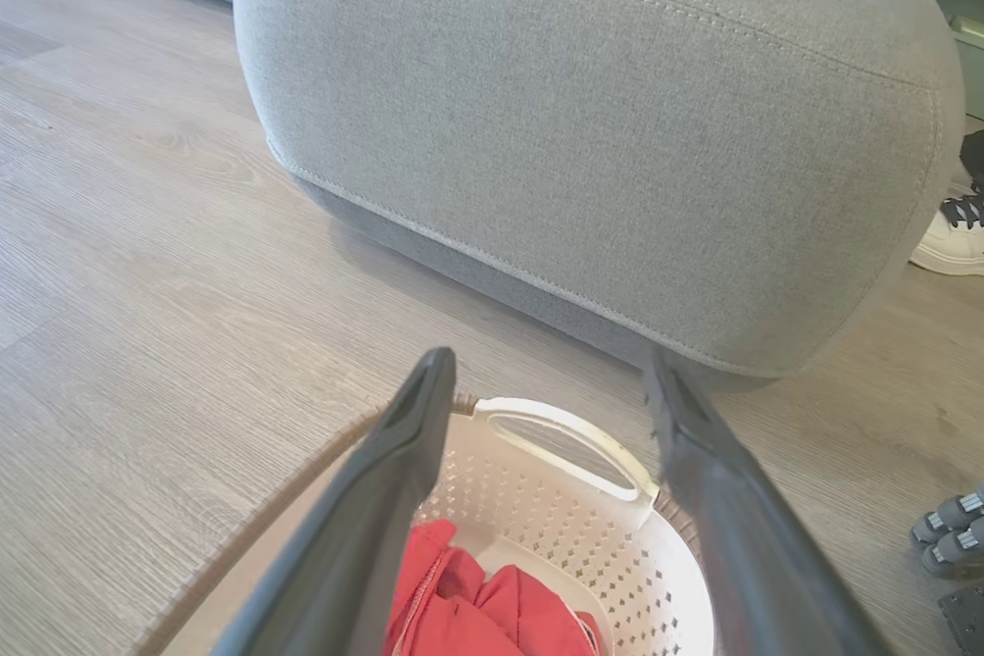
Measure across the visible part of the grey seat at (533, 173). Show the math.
Physical size ≈ 53.2 cm
Edge pixels: (290, 173), (950, 173)
Size in pixels = 950 − 290 = 660 px
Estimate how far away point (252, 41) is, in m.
0.383
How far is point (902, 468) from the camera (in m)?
0.486
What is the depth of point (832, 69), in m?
0.253
